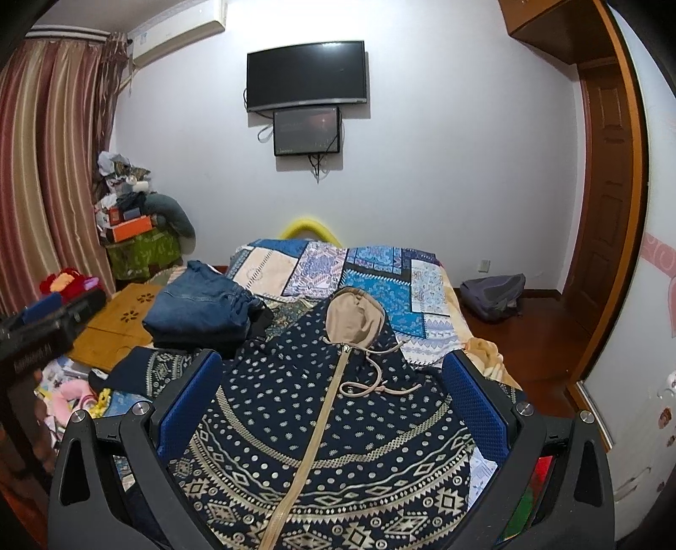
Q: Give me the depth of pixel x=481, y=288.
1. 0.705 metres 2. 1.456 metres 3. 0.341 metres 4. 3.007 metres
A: 2
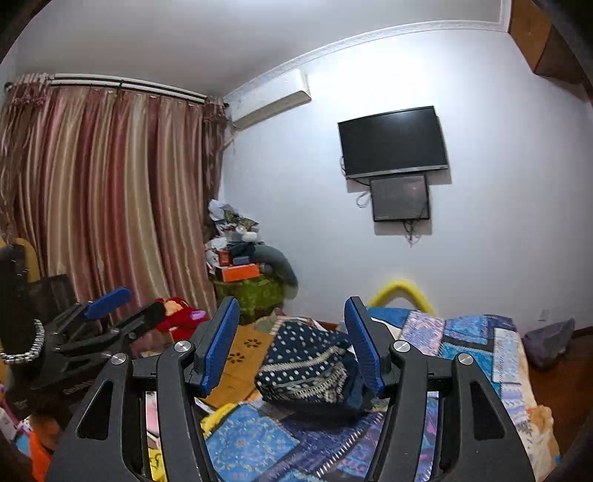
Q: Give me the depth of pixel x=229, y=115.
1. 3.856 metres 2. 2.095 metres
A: 2
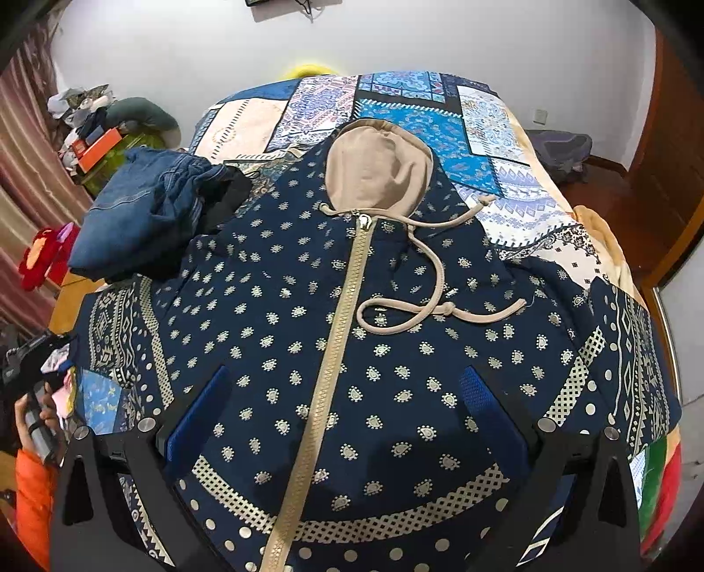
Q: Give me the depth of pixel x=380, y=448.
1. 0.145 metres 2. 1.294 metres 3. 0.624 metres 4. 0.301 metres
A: 1
